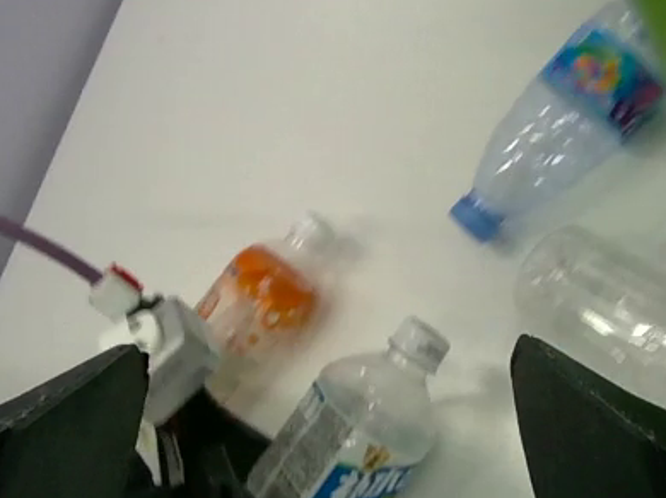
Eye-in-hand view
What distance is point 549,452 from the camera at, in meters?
Approximately 0.121 meters.

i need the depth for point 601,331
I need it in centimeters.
Close to 34.7 centimeters.

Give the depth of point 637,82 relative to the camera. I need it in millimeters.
Somewhere near 368 millimeters.

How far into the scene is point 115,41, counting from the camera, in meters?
0.870 meters, roughly.

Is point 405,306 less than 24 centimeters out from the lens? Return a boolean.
False

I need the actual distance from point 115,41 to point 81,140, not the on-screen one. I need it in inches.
Estimated: 5.8 inches.

